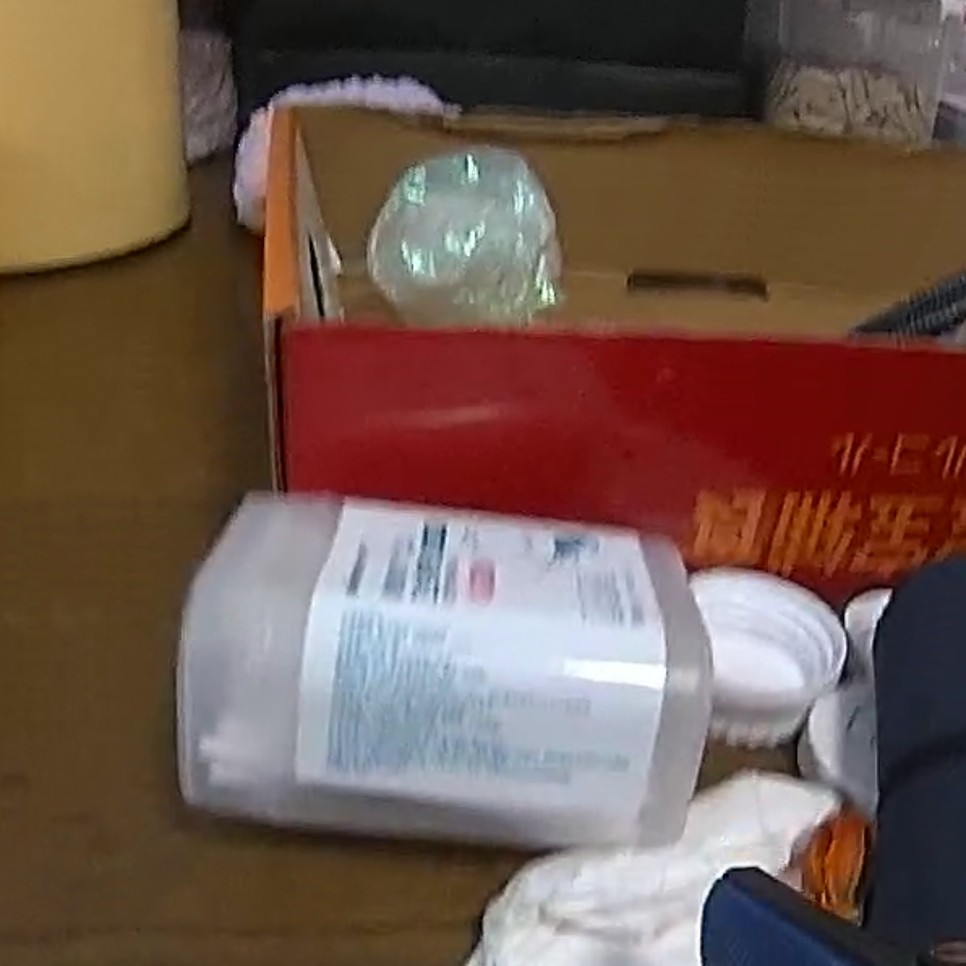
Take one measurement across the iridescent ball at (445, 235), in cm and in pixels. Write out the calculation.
Real size ≈ 5.9 cm
Edge pixels: (368, 235), (558, 235)
Size in the image = 558 − 368 = 190 px
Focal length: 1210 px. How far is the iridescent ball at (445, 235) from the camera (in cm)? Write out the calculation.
Depth = focal length × real size / size in the image = 1210 × 5.9 / 190 = 37.6 cm
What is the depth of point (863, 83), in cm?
54.6
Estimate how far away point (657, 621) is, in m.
0.18
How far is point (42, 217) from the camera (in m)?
0.45
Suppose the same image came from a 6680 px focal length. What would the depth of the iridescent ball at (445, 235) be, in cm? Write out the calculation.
Depth = focal length × real size / size in the image = 6680 × 5.9 / 190 = 207.4 cm
